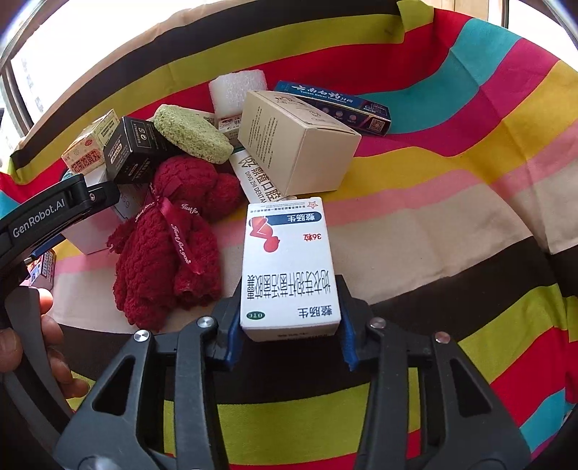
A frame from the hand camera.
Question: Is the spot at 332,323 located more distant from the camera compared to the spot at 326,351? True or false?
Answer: false

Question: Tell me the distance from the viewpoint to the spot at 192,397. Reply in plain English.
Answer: Roughly 4.3 cm from the viewpoint.

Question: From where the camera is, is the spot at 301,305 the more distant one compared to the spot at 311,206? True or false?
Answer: false

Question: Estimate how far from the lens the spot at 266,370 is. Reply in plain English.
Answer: Depth: 11.6 cm.

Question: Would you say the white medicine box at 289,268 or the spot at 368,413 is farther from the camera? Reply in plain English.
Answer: The white medicine box at 289,268 is deeper.

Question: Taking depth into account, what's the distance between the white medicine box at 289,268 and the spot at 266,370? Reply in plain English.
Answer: It's about 7.3 cm.

